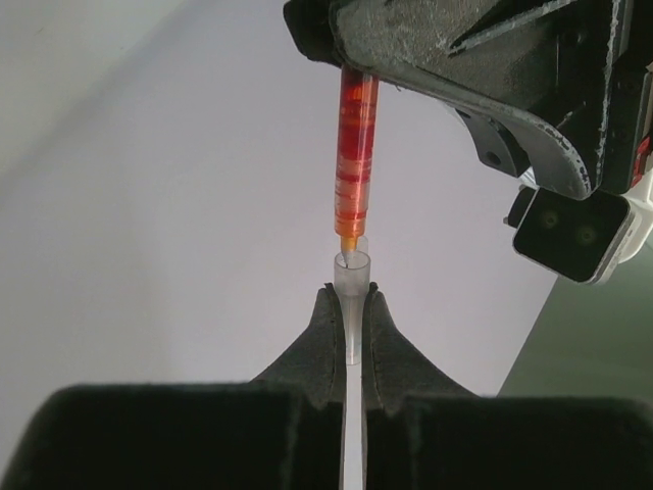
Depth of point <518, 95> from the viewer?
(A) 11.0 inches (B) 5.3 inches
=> B
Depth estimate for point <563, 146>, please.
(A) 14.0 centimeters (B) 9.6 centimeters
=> A
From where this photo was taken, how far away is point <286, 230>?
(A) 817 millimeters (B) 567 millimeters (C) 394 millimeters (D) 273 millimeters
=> A
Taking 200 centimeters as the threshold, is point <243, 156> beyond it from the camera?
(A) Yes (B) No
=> B
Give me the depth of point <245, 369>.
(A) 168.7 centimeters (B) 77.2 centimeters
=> B
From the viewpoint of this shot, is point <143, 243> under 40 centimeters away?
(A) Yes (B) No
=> B
